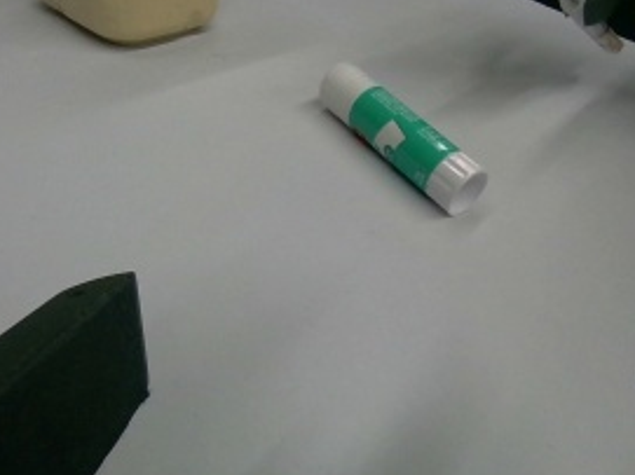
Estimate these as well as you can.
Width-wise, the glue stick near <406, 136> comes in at 2.6 cm.
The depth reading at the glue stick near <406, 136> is 23.1 cm.
